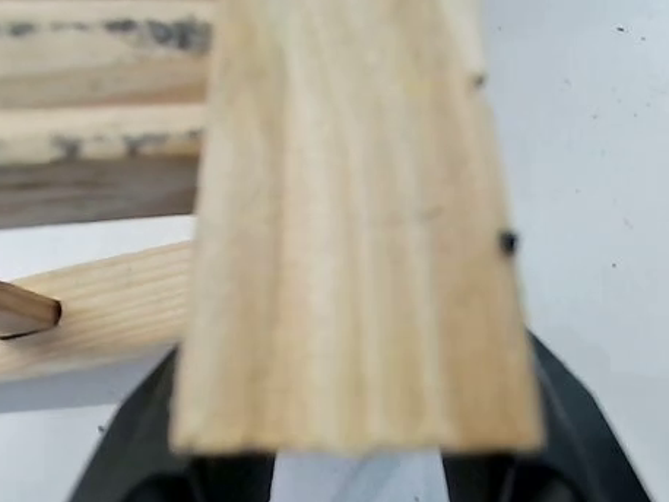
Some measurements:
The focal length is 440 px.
Question: How far from the camera would you say pixel (317, 69) is?
Answer: 7 centimeters

Question: What depth does the camera see pixel (306, 59) at?
Answer: 7 centimeters

Question: Would you say pixel (41, 203) sits under 10 centimeters away from the camera? (Y/N)
Answer: Y

Question: Which of pixel (171, 124) and pixel (57, 276) is at the front, depth-wise?
Answer: pixel (171, 124)

